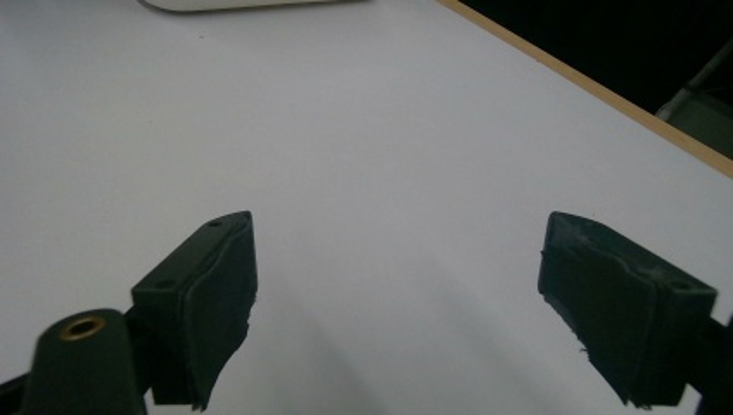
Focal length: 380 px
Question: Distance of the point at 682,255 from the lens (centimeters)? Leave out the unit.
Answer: 22.6

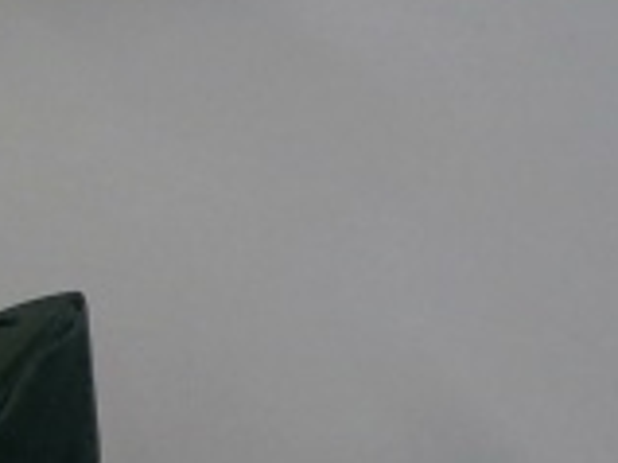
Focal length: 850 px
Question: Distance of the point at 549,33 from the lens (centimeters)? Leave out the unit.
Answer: 32.4

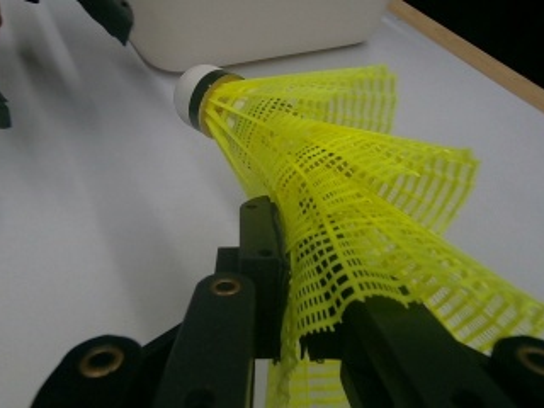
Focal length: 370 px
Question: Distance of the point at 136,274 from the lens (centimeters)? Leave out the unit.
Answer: 17.9

